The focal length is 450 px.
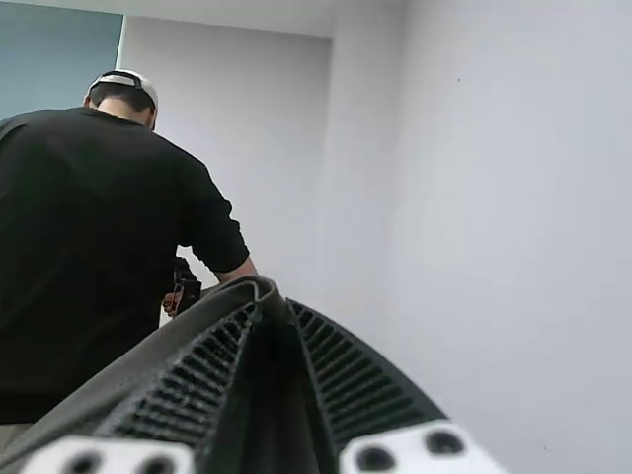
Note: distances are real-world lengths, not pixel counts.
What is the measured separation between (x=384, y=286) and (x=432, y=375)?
0.327 meters

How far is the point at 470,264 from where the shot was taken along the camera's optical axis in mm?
733

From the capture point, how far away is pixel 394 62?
116.3cm

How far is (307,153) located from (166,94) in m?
0.468

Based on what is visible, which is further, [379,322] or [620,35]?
[379,322]

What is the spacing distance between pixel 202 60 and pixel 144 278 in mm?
891

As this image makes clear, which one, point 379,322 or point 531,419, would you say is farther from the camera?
point 379,322

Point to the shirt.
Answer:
[148,360]

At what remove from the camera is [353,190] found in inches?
45.85

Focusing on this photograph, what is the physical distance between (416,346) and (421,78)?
578 mm

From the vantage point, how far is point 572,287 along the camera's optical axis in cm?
50.7

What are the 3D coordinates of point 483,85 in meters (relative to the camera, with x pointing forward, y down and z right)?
(0.721, -0.233, 0.277)

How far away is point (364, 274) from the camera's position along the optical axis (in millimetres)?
1150

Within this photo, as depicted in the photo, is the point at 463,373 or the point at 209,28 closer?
the point at 463,373

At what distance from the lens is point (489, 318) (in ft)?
2.199

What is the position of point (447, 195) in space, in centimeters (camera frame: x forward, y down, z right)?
(82.7, -6.7, 25.3)

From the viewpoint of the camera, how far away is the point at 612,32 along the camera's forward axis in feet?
1.515

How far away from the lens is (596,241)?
47.2 centimetres
